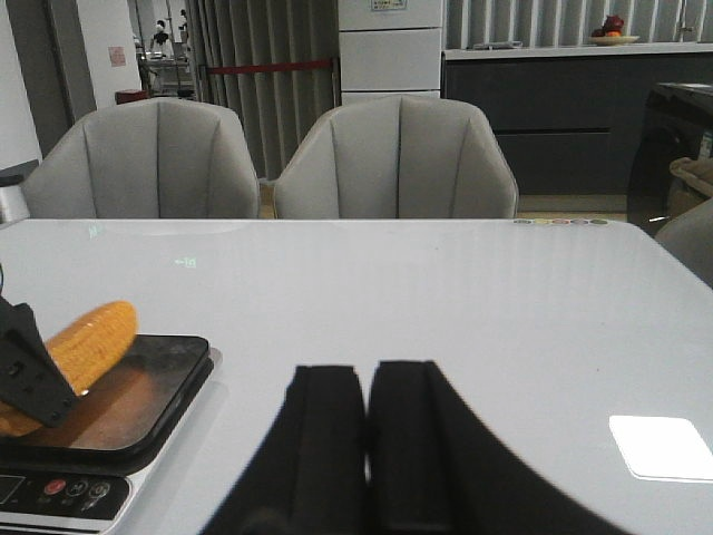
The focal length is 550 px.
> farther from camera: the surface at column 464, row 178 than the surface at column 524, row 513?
yes
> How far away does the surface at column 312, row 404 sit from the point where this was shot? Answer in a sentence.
The surface at column 312, row 404 is at a depth of 108 millimeters.
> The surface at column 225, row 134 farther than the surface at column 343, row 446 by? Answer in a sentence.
Relative to the camera, the surface at column 225, row 134 is deeper than the surface at column 343, row 446 by 1082 millimeters.
